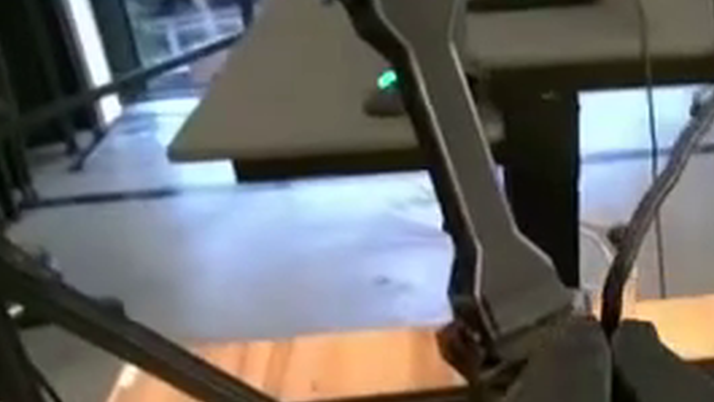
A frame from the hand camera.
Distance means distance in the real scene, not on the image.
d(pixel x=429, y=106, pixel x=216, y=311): 176.1 cm
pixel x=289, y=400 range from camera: 78.5 cm
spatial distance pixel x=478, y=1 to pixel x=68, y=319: 56.6 cm
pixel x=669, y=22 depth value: 89.1 cm
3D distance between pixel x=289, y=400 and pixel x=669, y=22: 54.5 cm
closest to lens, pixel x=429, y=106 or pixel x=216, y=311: pixel x=429, y=106
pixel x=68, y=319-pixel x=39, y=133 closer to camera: pixel x=68, y=319
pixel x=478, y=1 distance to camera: 98.1 cm
